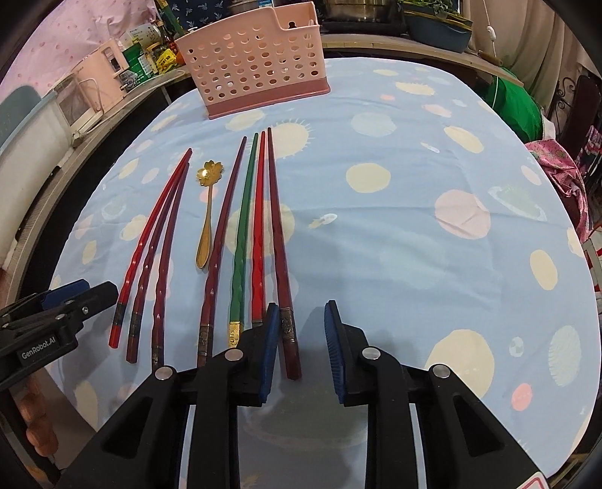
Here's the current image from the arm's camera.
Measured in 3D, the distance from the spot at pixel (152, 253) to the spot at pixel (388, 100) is 31.1cm.
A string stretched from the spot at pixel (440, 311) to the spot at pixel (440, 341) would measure 1.8cm.
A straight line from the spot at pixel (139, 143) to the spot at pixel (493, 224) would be 52.0cm long.
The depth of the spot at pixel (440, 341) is 10.3cm.
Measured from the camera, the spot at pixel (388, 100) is 24.0cm away.
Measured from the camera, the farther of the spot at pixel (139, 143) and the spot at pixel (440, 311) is the spot at pixel (139, 143).
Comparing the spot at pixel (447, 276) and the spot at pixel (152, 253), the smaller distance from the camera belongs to the spot at pixel (447, 276).
